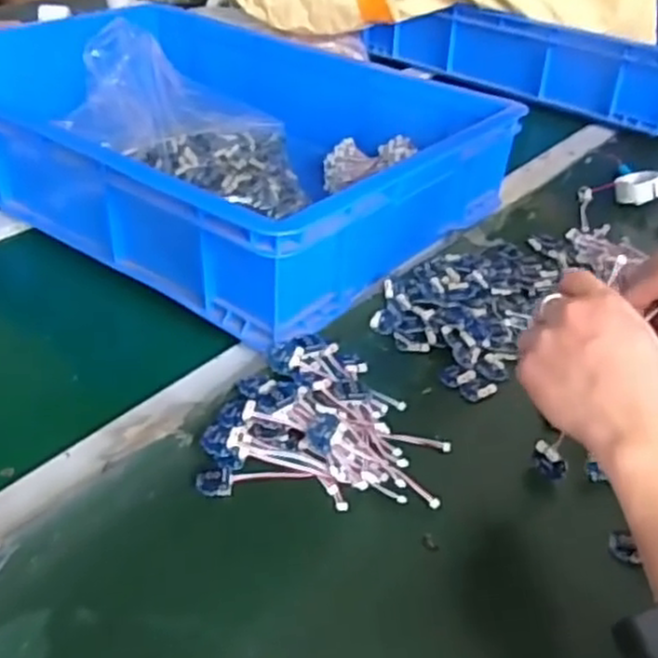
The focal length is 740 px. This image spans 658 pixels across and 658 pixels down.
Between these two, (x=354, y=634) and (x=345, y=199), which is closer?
(x=354, y=634)

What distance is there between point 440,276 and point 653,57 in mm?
557

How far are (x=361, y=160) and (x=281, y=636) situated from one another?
1.867 ft

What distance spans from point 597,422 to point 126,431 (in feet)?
1.026

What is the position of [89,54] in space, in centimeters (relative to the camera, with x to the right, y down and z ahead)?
(-26.4, -30.3, 82.8)

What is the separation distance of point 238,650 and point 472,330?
1.120ft

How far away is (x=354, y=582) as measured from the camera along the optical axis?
0.454m

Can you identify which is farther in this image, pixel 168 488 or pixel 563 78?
pixel 563 78

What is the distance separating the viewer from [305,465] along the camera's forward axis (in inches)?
20.17

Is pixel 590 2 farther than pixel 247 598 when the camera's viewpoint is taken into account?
Yes

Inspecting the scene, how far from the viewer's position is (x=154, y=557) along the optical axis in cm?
45.5

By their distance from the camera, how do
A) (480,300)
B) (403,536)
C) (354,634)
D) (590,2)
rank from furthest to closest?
1. (590,2)
2. (480,300)
3. (403,536)
4. (354,634)

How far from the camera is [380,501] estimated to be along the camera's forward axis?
0.496 metres

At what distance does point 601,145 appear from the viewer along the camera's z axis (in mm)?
1045

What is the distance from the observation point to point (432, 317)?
2.112 feet

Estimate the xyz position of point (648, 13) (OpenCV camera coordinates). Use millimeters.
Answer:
(490, -484, 1138)

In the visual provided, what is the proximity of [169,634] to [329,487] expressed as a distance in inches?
5.48

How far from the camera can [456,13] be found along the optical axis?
3.900ft

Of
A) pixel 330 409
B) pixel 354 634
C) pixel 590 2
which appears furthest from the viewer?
pixel 590 2

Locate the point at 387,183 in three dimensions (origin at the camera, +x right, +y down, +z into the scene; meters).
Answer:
(0.050, -0.124, 0.635)

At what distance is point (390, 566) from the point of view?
46.3 centimetres

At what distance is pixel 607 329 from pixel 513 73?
861mm

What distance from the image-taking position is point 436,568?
0.470 metres
